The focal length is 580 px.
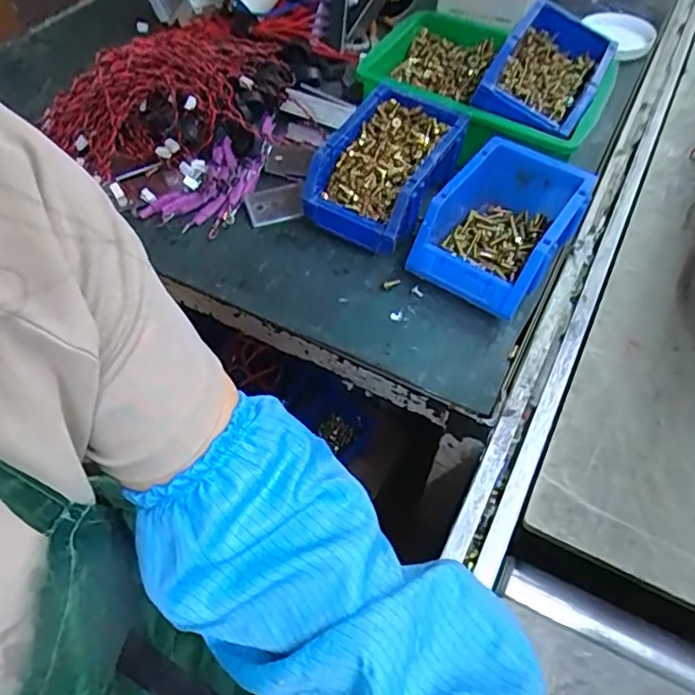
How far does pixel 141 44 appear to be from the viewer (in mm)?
610

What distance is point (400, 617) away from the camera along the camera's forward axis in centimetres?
27.9

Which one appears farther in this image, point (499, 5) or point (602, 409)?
point (499, 5)

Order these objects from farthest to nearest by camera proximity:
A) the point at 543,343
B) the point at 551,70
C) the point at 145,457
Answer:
the point at 551,70
the point at 543,343
the point at 145,457

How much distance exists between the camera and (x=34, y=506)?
223 millimetres

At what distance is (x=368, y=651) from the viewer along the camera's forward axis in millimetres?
266

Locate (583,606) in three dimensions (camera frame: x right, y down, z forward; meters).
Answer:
(0.172, 0.188, 0.423)

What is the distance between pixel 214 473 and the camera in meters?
0.279

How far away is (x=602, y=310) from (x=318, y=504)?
1.241ft

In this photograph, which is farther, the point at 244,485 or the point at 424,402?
the point at 424,402

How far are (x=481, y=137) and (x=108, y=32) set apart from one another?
56.2 cm

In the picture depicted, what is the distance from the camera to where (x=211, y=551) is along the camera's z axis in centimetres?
27.1

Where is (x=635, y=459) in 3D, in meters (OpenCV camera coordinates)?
(0.233, 0.091, 0.470)

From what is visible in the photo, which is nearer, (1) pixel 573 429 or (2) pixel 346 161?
(1) pixel 573 429

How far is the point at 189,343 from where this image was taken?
28.7 cm

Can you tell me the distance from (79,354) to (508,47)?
52.8 centimetres

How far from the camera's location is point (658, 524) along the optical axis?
0.436m

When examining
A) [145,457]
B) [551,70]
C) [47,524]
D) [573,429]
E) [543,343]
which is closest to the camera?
[47,524]

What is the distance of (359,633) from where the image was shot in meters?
0.271

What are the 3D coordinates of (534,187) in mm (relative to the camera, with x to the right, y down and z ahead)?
(177, -151, 549)

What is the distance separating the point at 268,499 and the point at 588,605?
10.87 inches

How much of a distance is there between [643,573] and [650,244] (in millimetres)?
347

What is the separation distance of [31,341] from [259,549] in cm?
15.4
